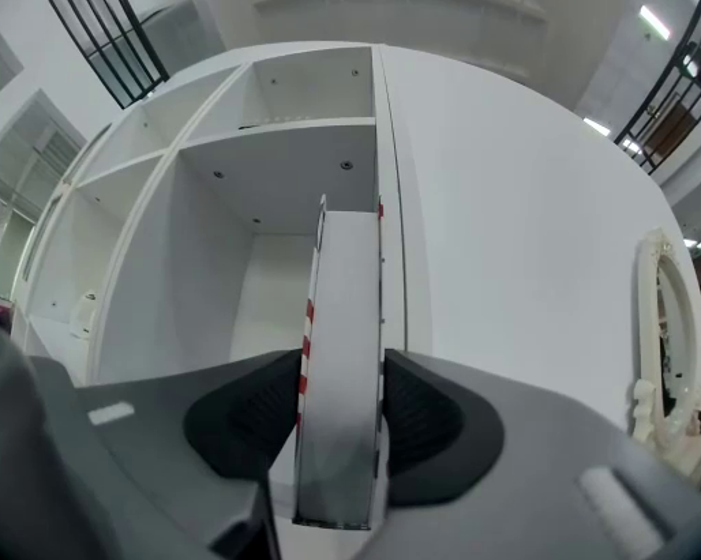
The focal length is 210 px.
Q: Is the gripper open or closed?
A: The gripper is closed around a white object with red-and-white striped edges.
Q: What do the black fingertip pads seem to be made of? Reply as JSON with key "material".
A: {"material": "rubber"}
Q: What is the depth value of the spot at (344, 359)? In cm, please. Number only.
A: 12.0
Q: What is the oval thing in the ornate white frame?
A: a mirror
